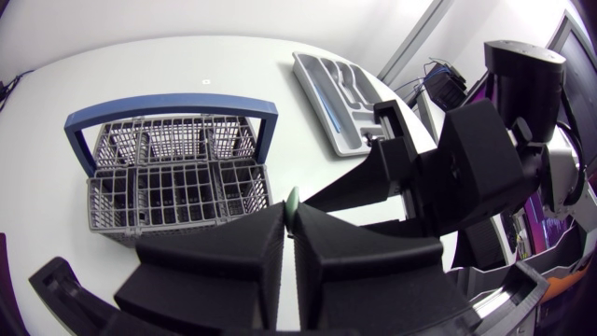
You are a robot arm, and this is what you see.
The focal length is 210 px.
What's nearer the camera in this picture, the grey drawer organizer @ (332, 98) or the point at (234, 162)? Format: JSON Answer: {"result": "point at (234, 162)"}
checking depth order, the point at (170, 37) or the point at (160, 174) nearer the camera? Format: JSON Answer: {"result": "point at (160, 174)"}
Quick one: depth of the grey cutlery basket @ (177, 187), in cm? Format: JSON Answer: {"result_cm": 20.4}
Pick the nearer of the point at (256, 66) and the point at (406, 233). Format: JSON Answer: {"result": "point at (406, 233)"}
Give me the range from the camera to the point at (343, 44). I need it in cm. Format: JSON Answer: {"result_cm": 90.9}
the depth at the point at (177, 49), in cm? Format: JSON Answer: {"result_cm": 51.3}
